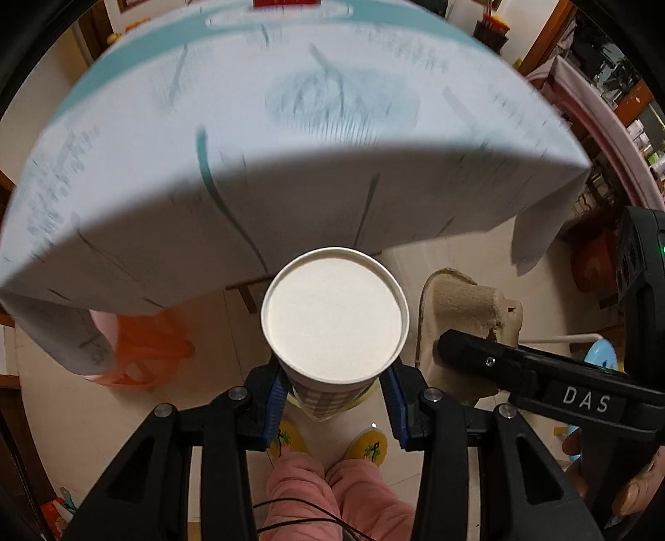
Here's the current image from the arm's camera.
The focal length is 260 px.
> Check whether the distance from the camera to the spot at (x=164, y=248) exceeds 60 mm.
Yes
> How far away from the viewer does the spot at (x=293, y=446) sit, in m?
0.581 m
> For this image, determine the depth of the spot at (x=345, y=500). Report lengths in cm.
42.8 cm
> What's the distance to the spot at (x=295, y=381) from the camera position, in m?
0.089 m
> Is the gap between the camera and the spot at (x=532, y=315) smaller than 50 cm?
No
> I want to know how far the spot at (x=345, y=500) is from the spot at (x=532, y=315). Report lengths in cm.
96.0 cm
